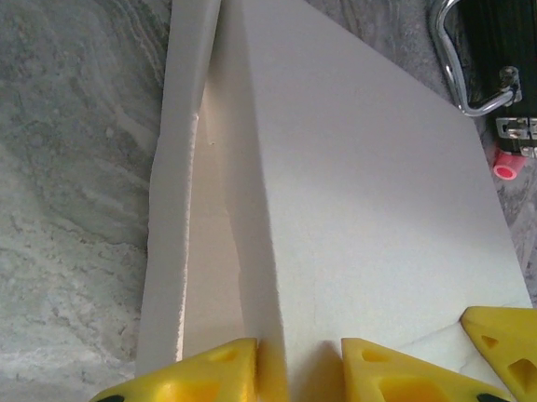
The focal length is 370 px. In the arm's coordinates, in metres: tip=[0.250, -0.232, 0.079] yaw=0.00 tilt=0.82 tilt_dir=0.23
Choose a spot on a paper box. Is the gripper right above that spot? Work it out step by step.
Paper box: pixel (361, 202)
Spot straight below the gripper: (296, 358)
Gap right in the image ~ 0.042 m
Gap up in the image ~ 0.032 m
Image right, in the arm's axes = (cos(yaw), sin(yaw)) = (cos(0.00), sin(0.00)) = (1.000, 0.000)
Image up, in the arm's axes = (-sin(yaw), cos(yaw)) = (0.000, 1.000)
Move = gap right * image right + gap up * image up = 0.042 * (1.000, 0.000) + 0.032 * (0.000, 1.000) = (0.042, 0.032) m
Target = tip + move = (0.250, -0.232) + (0.042, 0.032) = (0.292, -0.200) m
Distance to move = sqrt(0.042**2 + 0.032**2) = 0.053 m
Lined up (within 0.02 m)? 0.053 >= 0.02, so no
